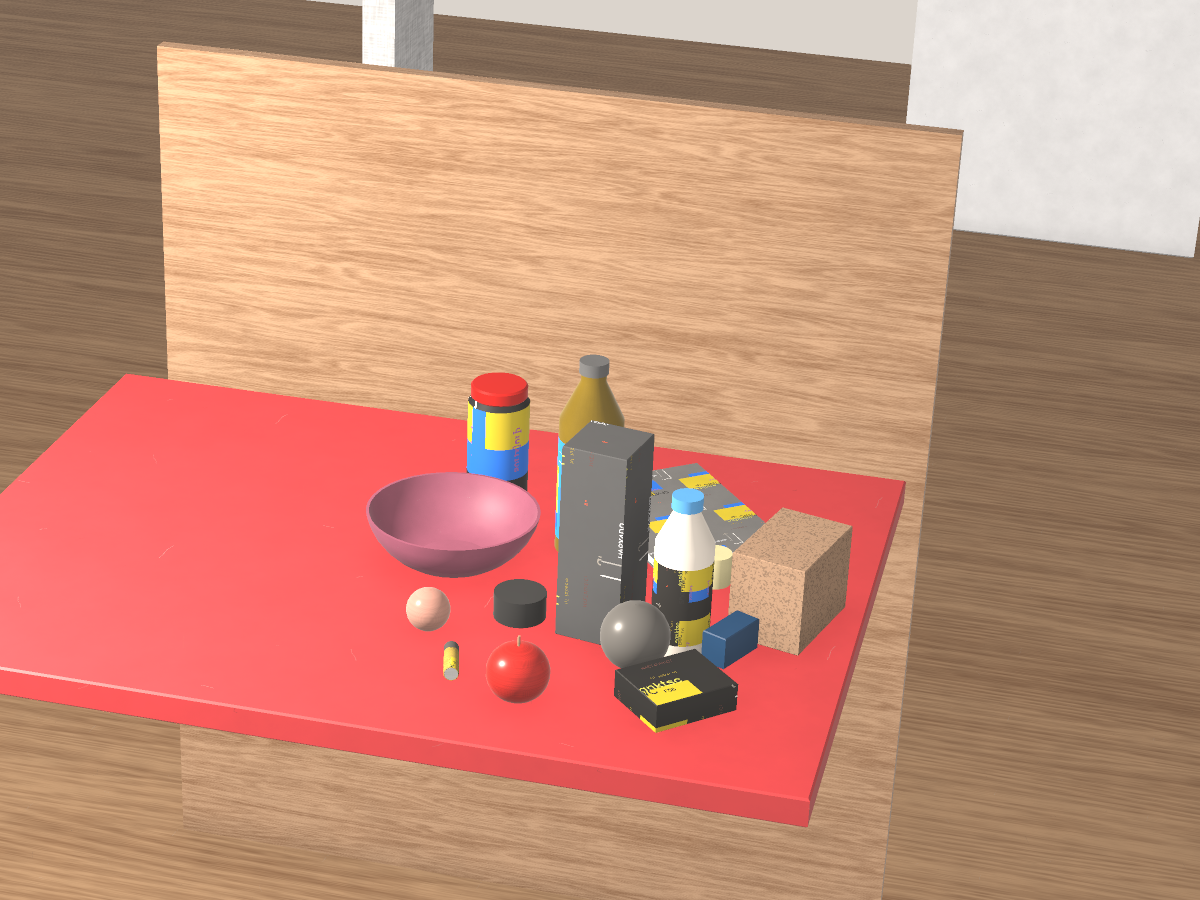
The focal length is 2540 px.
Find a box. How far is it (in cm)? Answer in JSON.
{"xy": [602, 526], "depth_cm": 239.2}
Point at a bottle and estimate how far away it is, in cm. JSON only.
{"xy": [684, 571], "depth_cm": 238.4}
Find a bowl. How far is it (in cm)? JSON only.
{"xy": [453, 522], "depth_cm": 264.0}
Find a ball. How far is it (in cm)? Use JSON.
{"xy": [428, 609], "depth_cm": 243.1}
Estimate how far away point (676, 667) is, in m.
2.355
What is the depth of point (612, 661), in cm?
238.7
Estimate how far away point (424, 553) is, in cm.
249.7
